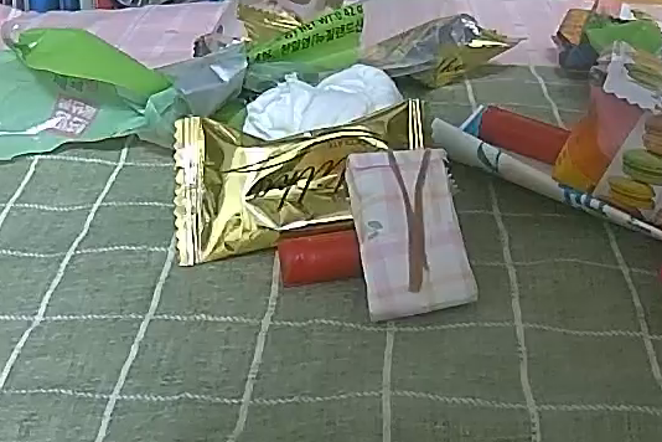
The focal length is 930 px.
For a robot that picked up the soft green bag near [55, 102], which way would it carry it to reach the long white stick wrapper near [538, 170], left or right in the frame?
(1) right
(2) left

1

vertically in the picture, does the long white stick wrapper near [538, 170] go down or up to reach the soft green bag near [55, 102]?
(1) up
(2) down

1

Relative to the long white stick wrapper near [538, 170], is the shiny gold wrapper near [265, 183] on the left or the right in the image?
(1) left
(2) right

1

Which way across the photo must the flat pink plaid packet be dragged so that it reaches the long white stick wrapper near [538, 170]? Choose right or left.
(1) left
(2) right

2

